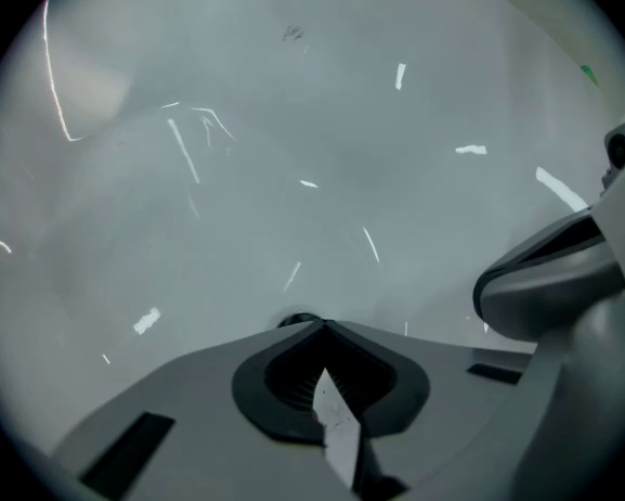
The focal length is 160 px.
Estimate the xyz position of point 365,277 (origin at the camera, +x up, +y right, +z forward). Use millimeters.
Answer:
(-36, 70, 208)

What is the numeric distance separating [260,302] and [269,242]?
0.070 meters

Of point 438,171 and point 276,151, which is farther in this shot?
point 276,151

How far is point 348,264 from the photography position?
209mm

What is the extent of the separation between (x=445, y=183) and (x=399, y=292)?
161 millimetres

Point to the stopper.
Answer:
[296,319]

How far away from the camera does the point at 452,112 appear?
14.2 cm

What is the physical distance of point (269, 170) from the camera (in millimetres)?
217

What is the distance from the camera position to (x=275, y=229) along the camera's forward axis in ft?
0.664

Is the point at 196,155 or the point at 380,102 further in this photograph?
the point at 196,155

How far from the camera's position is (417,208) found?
0.195 meters

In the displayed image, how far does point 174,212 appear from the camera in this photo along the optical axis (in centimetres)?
17.6

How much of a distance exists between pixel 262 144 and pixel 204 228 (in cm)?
15.2

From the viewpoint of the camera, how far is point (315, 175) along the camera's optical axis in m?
0.216

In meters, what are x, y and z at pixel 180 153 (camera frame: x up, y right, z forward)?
(0.162, -0.228, 0.211)

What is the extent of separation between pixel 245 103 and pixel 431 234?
384mm

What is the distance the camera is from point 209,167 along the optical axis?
21.2 centimetres

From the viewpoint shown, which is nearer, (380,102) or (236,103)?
(380,102)
